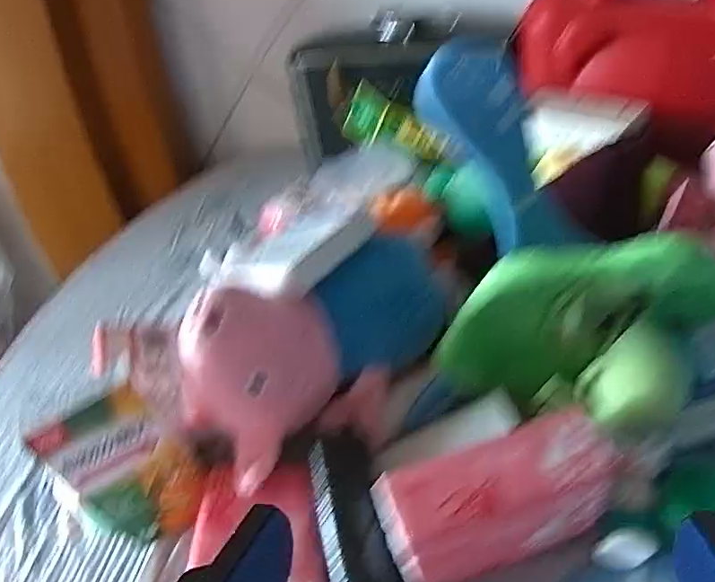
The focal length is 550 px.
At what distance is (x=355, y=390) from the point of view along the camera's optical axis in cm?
33.4

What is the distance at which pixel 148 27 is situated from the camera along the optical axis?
0.738 metres

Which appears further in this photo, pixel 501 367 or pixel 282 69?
pixel 282 69

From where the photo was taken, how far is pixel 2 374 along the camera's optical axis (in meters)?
0.576

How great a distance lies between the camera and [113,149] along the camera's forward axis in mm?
826

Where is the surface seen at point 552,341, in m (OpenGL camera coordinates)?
(0.112, -0.028, -0.304)

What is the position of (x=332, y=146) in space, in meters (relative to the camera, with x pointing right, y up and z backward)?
(-0.037, 0.184, -0.696)

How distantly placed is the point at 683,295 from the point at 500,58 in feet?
0.559

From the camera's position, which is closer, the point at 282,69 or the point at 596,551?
the point at 596,551

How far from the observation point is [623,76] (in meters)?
0.460

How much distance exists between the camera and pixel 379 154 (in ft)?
1.814

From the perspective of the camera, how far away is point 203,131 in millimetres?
900

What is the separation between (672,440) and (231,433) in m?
0.261

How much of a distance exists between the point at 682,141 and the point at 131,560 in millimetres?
602

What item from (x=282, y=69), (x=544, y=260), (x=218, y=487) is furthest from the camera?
(x=282, y=69)

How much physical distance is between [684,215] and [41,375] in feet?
2.091

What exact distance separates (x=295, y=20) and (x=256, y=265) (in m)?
0.535

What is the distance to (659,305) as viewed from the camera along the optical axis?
0.290m

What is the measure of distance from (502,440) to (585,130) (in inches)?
11.50

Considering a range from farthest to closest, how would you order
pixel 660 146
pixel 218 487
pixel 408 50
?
1. pixel 408 50
2. pixel 660 146
3. pixel 218 487

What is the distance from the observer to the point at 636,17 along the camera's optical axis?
1.451 ft

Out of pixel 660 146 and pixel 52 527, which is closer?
pixel 52 527

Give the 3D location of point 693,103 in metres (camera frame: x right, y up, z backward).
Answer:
(0.306, 0.192, -0.437)
